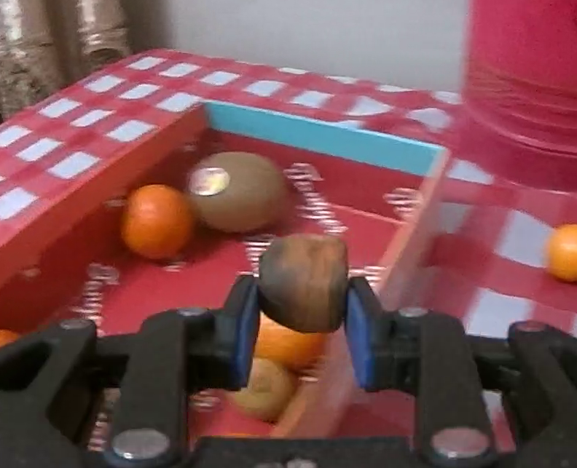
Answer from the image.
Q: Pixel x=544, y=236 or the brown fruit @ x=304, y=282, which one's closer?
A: the brown fruit @ x=304, y=282
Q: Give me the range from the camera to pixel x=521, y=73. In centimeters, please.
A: 31.3 cm
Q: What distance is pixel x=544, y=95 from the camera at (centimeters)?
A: 31.0 cm
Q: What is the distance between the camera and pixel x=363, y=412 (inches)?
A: 9.1 in
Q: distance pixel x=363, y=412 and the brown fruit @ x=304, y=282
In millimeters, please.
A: 126 mm
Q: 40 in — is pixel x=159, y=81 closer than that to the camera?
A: yes
